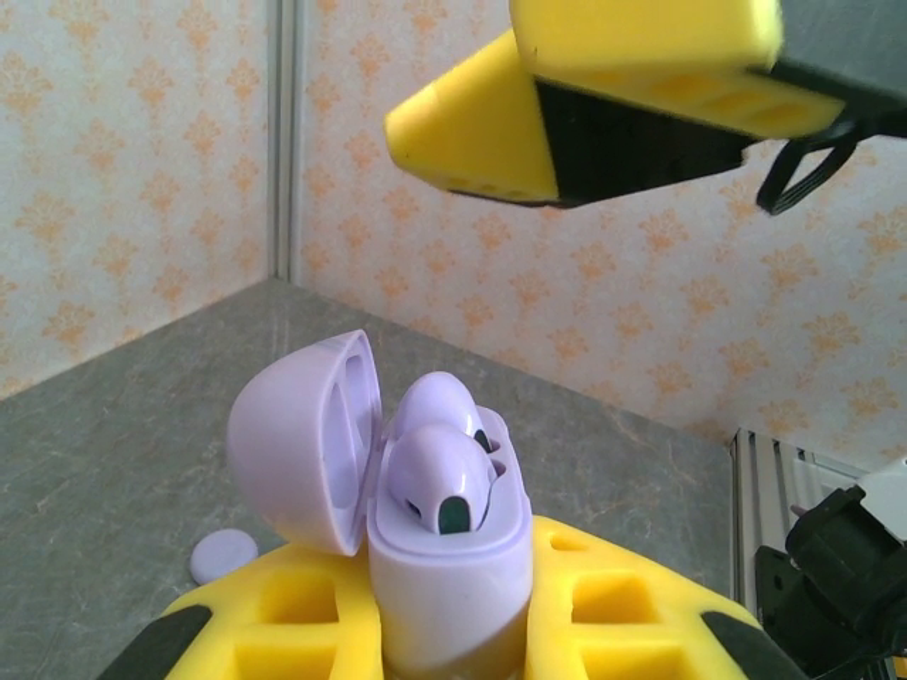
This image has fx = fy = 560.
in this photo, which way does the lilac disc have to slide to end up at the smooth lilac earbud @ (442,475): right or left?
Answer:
right
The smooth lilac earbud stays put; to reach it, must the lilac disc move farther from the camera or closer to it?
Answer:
closer
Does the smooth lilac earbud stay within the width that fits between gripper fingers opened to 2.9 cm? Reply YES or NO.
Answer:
YES
